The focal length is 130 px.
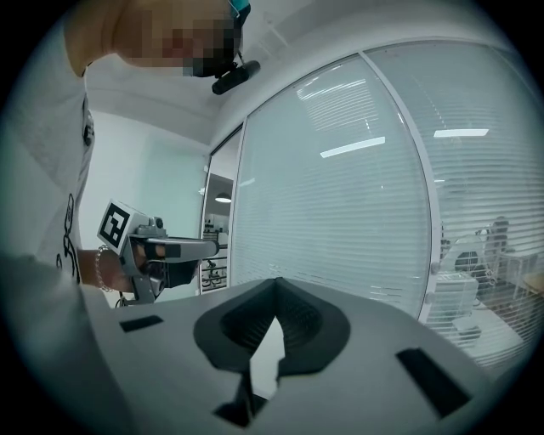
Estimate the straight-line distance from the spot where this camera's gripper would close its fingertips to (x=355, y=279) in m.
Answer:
0.451

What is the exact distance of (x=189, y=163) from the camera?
4.924 ft

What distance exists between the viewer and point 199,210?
1587 millimetres

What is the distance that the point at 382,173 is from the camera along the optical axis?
36.4 cm

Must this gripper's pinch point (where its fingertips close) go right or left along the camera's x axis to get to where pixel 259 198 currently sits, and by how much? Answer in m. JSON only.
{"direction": "left", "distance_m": 0.081}

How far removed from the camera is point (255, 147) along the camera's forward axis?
0.888m

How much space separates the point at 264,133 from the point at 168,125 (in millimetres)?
1693

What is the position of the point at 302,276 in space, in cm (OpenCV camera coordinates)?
(12.6, 27.2, 53.7)

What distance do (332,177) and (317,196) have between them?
0.101m

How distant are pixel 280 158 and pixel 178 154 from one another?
157.4cm

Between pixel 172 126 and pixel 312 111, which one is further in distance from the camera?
pixel 172 126

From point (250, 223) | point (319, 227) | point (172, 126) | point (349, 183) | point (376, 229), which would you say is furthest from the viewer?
point (172, 126)

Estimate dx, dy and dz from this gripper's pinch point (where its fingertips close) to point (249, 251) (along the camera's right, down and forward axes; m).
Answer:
(-0.149, 0.173, 0.692)

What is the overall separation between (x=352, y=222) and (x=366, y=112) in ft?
1.577

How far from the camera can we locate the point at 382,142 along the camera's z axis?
356 millimetres

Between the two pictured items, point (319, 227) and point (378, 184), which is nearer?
point (378, 184)

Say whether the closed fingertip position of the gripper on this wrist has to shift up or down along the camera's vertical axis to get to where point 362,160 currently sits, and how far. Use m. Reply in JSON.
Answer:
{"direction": "up", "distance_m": 0.266}

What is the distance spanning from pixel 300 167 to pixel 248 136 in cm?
66.6

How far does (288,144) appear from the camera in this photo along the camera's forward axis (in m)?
0.674

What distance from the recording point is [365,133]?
403 mm

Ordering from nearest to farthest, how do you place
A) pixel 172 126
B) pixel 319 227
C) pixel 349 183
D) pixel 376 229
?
pixel 376 229 → pixel 349 183 → pixel 319 227 → pixel 172 126

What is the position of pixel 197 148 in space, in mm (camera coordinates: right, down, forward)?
(-1092, -969, 1566)

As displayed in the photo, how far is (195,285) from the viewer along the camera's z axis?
1478mm

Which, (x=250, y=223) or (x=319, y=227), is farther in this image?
(x=250, y=223)

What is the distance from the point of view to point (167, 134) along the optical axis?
1.292 meters

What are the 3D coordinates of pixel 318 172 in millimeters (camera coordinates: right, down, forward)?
(198, -191, 541)

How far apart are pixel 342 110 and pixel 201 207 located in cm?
177.7
